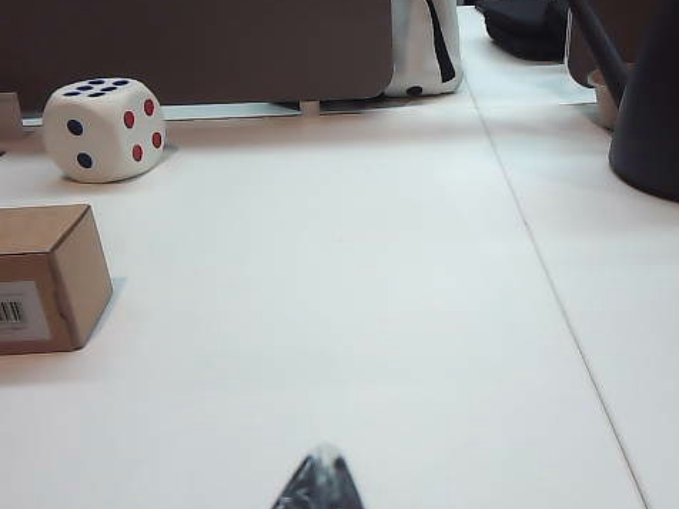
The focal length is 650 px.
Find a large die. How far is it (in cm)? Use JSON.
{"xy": [101, 121], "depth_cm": 58.6}
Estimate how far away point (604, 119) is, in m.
0.707
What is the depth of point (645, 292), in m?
0.420
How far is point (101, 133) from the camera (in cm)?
59.1
